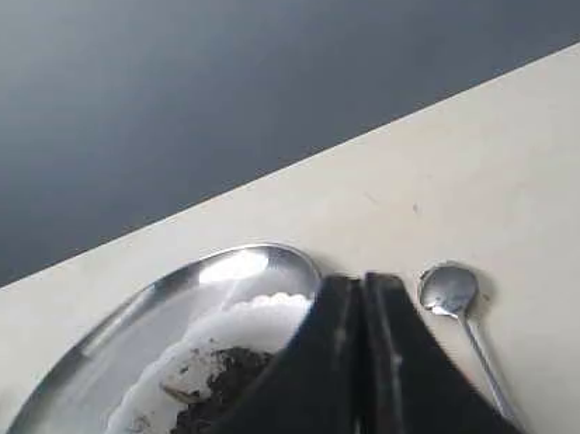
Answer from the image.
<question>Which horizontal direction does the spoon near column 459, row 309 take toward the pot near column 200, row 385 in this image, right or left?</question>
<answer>Left</answer>
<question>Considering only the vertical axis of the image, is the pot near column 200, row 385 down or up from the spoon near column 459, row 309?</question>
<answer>Down</answer>
